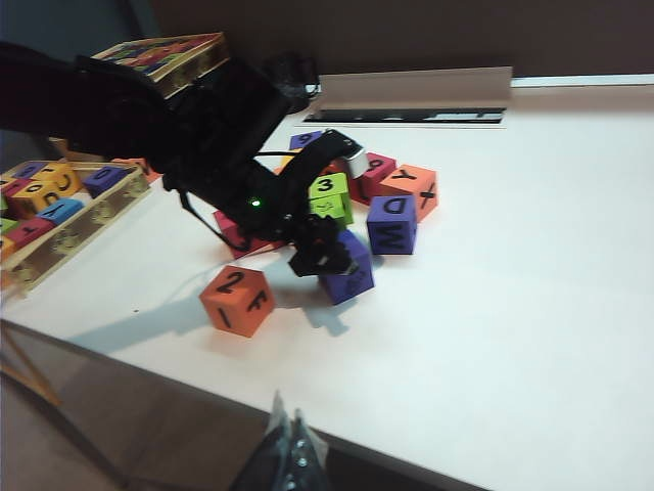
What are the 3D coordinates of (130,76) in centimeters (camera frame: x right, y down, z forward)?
(-14.3, -11.8, 32.9)

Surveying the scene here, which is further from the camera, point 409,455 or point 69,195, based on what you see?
point 69,195

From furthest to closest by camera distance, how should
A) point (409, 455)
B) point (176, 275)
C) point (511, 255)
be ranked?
point (176, 275)
point (511, 255)
point (409, 455)

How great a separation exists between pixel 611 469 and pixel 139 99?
1.384 ft

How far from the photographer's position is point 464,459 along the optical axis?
34.9cm

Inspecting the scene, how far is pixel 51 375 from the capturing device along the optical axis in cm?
156.0

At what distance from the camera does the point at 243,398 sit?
0.432 meters

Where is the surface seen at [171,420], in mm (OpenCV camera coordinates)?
(-459, 501, 1324)

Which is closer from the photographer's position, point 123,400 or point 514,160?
point 514,160

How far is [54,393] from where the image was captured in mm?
698

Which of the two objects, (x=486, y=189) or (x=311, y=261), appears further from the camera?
(x=486, y=189)

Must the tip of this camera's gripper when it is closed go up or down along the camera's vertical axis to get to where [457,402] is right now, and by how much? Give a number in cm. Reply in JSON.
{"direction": "down", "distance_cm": 9.4}

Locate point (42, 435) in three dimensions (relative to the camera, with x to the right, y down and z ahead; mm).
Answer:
(-863, 568, 1381)

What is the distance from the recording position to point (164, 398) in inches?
54.78

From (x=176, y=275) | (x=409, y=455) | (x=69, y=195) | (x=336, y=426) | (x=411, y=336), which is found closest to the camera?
(x=409, y=455)

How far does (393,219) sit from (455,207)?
0.393 feet

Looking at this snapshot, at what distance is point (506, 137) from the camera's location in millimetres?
699

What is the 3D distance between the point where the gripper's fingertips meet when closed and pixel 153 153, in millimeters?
310

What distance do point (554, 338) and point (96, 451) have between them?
1.102 metres

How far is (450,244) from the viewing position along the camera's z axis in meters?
0.539

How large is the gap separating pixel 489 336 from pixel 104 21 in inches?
134.16

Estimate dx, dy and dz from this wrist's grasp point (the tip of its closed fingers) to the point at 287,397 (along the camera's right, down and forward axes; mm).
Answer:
(-32, 102, 327)

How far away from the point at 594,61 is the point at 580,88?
0.043 meters

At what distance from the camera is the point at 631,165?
1.915 ft

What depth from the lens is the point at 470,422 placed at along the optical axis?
1.213ft

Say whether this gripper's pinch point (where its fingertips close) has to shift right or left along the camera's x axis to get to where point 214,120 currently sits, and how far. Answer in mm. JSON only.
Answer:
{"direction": "left", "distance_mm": 84}

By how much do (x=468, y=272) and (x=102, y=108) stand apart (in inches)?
14.65
